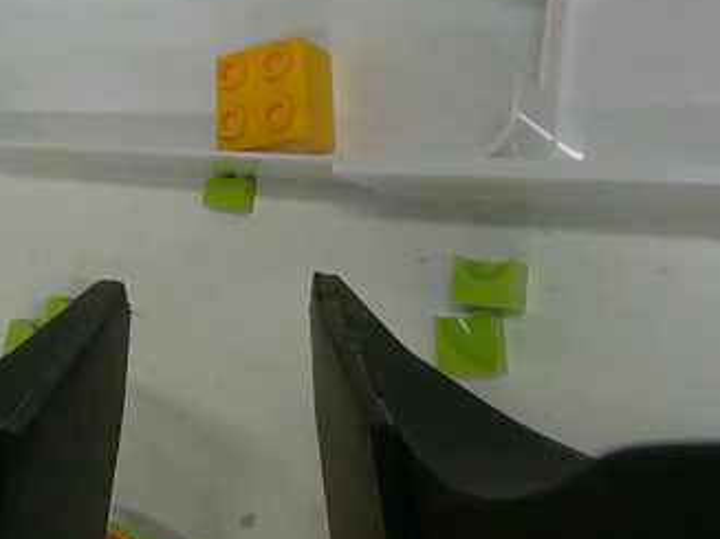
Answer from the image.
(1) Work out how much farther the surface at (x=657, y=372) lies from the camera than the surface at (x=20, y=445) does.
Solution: approximately 0.152 m
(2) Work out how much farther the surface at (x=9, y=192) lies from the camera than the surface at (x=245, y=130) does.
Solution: approximately 0.073 m
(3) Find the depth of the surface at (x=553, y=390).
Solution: approximately 0.241 m
